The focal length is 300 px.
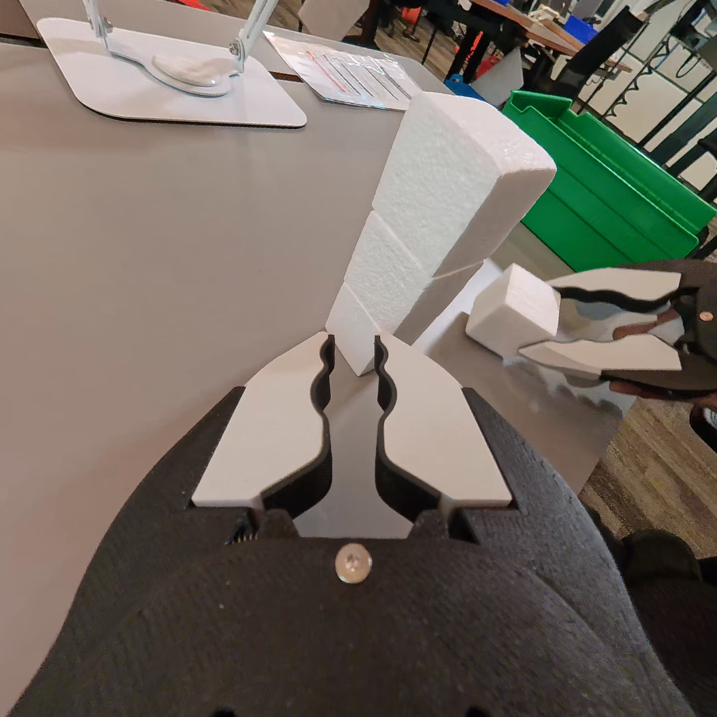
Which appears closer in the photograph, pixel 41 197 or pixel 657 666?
pixel 657 666

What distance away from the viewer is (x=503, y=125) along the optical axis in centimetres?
11.9

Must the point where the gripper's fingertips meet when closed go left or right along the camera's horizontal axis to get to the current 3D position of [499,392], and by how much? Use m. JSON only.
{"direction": "right", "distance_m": 0.121}

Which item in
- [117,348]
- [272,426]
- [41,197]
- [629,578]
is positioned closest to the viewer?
[272,426]

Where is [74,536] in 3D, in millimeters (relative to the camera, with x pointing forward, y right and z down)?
(128, -121, 76)

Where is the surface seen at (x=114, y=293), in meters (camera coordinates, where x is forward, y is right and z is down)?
(0.186, -0.151, -0.040)

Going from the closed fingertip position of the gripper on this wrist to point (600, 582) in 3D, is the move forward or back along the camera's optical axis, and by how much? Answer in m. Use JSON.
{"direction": "back", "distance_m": 0.093}

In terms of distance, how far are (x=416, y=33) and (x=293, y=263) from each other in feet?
18.025

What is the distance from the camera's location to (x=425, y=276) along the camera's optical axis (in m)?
0.139

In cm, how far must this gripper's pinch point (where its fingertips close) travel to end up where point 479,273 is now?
24.9

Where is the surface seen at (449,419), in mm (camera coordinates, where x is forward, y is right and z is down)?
(83, 25, 17)

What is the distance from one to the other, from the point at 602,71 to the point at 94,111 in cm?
481.9

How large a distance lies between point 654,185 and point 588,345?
446 mm

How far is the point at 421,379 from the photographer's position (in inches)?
3.85

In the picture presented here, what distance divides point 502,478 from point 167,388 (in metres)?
0.173

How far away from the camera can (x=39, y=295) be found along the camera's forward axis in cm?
17.1

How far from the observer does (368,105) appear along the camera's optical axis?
459 millimetres

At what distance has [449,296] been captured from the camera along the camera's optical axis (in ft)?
0.557

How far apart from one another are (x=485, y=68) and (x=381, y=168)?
3.923 metres

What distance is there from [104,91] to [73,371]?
0.930 feet

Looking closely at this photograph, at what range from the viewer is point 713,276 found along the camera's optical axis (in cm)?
20.6

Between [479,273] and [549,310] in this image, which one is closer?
[549,310]

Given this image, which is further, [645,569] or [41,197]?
[645,569]

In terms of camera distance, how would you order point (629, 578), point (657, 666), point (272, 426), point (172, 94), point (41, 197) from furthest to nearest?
point (172, 94)
point (629, 578)
point (41, 197)
point (272, 426)
point (657, 666)

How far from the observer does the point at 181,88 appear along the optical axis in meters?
0.308

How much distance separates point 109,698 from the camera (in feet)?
0.123

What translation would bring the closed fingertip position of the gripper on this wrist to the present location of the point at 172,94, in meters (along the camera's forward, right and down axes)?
(0.160, -0.186, -0.257)
